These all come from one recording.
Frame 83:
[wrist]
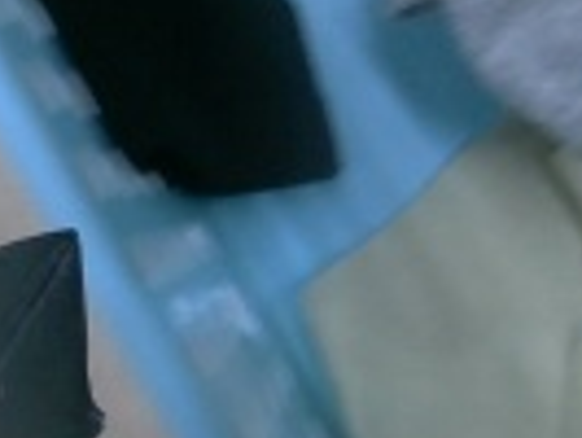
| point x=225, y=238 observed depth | 20.4 centimeters |
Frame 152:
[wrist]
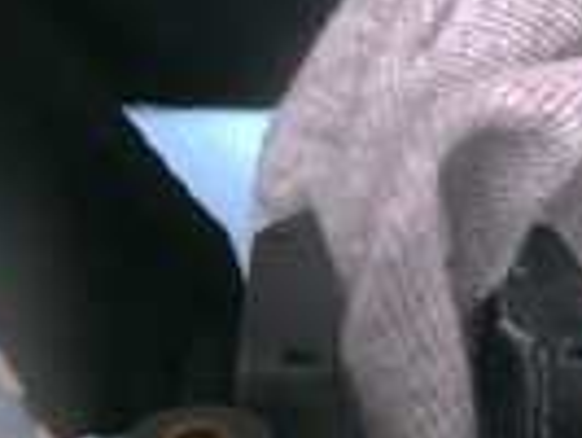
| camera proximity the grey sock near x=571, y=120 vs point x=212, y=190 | The grey sock near x=571, y=120 |
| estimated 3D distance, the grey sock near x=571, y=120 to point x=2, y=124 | 13.0 centimeters |
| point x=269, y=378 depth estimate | 7.6 centimeters |
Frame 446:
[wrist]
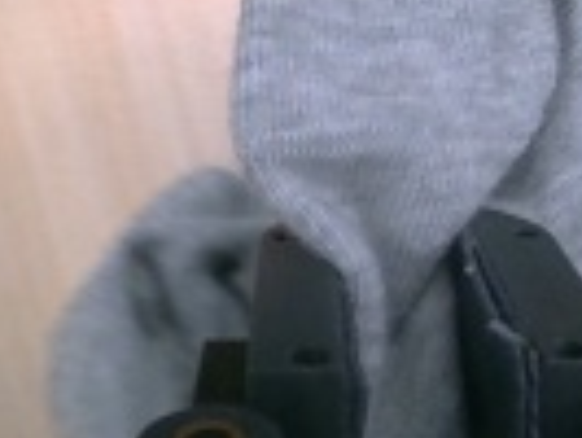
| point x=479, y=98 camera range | 9.2 centimeters |
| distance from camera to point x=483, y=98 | 9.2 centimeters |
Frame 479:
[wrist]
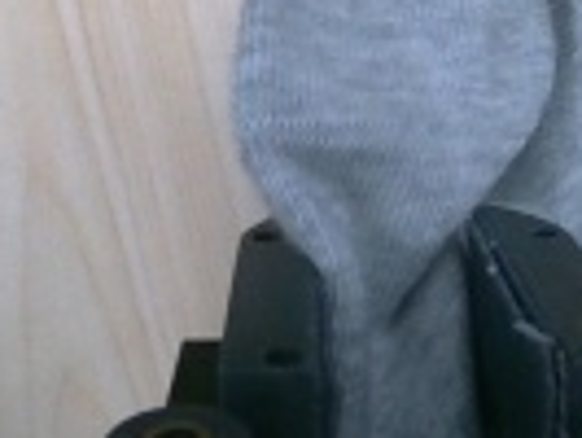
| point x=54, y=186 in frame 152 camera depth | 18.8 centimeters |
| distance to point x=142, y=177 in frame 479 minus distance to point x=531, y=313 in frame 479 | 10.8 centimeters |
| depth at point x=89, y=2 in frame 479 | 19.4 centimeters |
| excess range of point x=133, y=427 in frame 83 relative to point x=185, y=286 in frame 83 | 5.5 centimeters |
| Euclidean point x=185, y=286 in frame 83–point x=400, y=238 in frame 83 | 6.1 centimeters |
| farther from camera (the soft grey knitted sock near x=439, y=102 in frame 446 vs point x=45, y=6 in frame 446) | Point x=45, y=6 in frame 446 |
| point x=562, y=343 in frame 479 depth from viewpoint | 7.5 centimeters |
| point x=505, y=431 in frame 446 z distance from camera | 8.0 centimeters |
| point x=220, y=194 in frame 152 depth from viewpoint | 21.3 centimeters |
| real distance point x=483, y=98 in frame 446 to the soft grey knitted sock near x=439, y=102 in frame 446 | 0.4 centimeters |
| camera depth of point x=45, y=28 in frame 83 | 15.6 centimeters |
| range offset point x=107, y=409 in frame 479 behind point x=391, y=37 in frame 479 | 8.7 centimeters |
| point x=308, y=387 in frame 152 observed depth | 7.6 centimeters |
